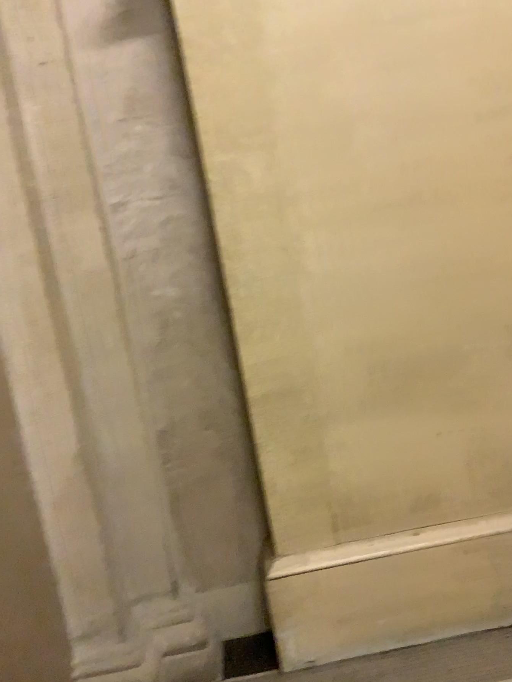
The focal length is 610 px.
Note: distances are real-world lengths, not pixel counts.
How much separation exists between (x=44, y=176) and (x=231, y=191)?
631mm

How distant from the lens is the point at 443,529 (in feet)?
7.21

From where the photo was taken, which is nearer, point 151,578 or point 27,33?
point 27,33

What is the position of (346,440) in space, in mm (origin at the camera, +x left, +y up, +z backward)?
(-320, -354, -2163)

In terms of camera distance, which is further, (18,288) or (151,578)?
(151,578)

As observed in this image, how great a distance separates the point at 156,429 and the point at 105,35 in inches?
56.9

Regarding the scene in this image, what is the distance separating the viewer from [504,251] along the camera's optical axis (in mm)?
2133

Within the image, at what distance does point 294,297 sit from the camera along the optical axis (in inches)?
82.6

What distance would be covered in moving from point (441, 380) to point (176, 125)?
1.33 m

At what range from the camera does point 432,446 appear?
7.18ft

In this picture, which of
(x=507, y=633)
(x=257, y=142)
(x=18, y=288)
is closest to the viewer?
(x=18, y=288)

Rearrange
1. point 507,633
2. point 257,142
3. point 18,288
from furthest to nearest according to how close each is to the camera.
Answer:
point 507,633
point 257,142
point 18,288

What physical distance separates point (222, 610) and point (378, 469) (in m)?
0.87

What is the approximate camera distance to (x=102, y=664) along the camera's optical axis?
2.03m

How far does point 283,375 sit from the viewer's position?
6.94ft

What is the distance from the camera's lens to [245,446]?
2.26 metres

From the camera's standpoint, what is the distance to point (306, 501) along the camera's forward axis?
7.11 ft

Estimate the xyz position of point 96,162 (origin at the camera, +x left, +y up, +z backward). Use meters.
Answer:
(0.58, 0.65, -2.23)

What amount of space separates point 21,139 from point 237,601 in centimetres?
189

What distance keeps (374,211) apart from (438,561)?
4.12ft

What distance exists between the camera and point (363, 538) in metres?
2.20

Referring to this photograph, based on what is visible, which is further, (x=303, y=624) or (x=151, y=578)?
(x=151, y=578)

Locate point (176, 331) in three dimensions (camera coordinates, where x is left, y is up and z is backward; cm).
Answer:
(30, 3, -232)
